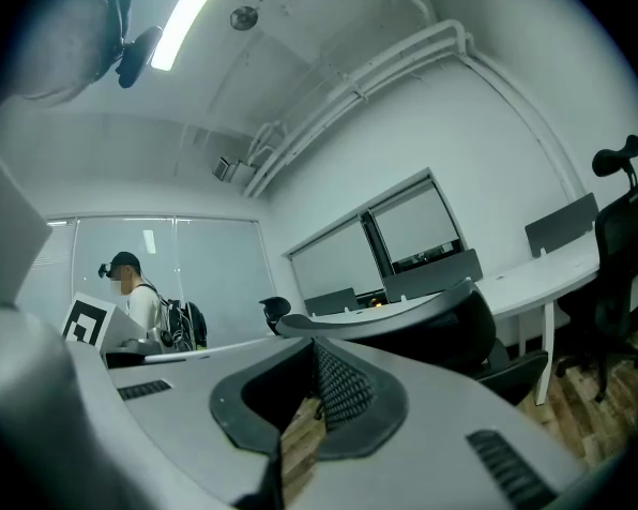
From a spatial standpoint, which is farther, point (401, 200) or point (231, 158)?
point (231, 158)

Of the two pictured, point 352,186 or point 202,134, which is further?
point 202,134

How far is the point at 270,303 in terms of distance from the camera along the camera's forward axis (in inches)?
46.70

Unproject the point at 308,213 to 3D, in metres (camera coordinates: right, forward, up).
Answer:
(-0.129, 2.022, 0.524)

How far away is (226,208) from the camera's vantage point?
2.05 metres

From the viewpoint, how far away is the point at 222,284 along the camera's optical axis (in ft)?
5.57

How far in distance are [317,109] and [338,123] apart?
438mm

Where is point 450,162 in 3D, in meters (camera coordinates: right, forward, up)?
(1.058, 1.003, 0.754)

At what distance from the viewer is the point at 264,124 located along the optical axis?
1.71 meters

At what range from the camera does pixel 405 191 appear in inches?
55.70

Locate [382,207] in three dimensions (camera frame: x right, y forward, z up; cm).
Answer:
(65.6, 158.2, 49.4)

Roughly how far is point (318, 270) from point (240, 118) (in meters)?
2.44

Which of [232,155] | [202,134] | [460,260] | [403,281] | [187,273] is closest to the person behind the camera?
[460,260]

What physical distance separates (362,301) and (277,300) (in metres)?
1.00

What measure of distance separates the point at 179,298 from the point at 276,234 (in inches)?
62.69

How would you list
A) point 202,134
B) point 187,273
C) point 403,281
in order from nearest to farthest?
point 403,281 < point 187,273 < point 202,134

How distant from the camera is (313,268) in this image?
220.8 centimetres

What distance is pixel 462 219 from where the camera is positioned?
990mm

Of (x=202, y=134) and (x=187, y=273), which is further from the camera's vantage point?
(x=202, y=134)

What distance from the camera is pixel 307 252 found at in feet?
7.42

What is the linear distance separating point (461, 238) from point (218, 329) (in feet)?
8.18

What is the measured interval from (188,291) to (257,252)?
102.2 centimetres

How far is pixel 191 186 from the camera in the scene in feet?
5.74
